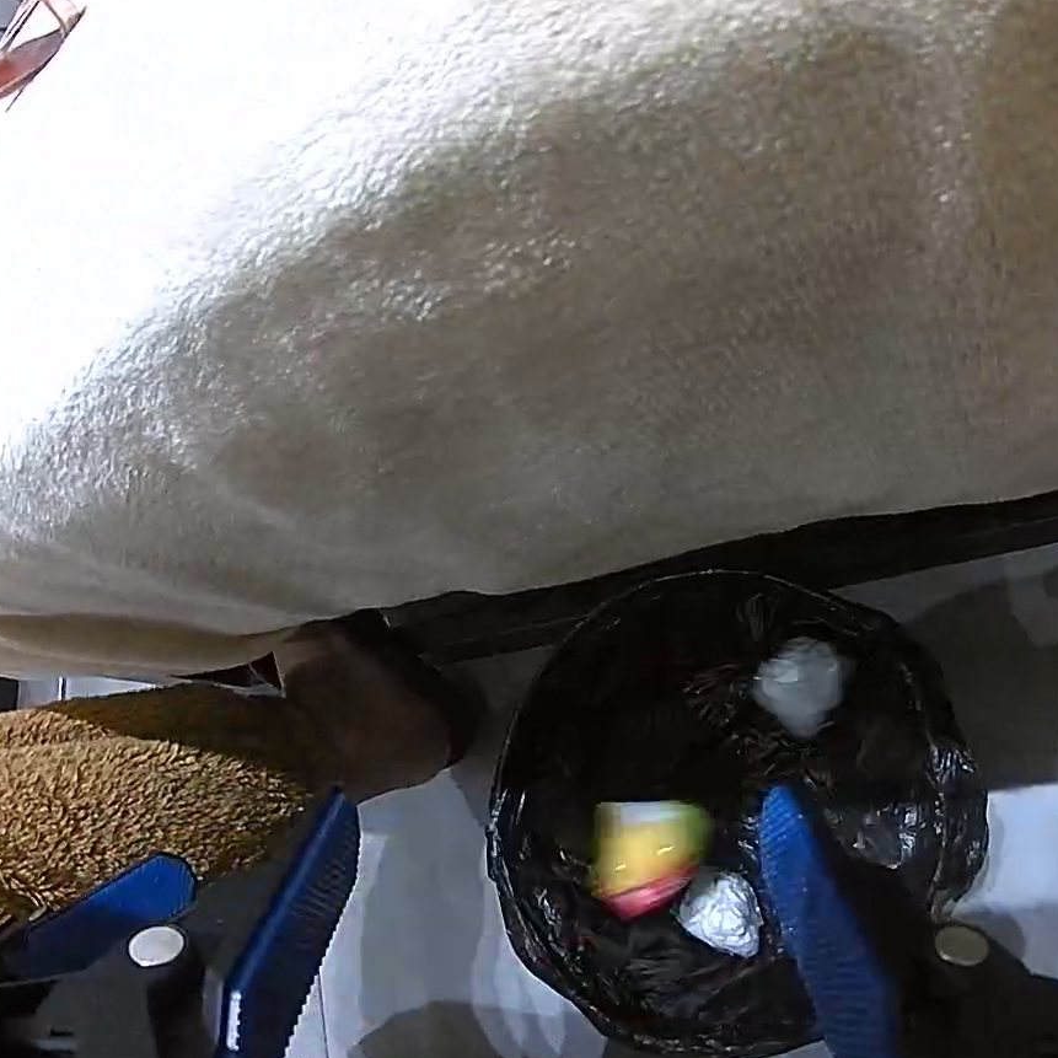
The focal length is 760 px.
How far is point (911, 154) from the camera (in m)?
0.068
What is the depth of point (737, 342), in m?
0.105
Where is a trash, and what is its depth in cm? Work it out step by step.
Position in the image: (804, 680)
Edges: (774, 715), (833, 650)
Size in the image = sqrt((833 - 774)^2 + (715 - 650)^2) = 88 px
Actual size ≈ 5.4 cm
Depth = focal length * actual size / size in the image = 760 * 5.4 / 88 = 46.6 cm
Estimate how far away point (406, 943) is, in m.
0.613
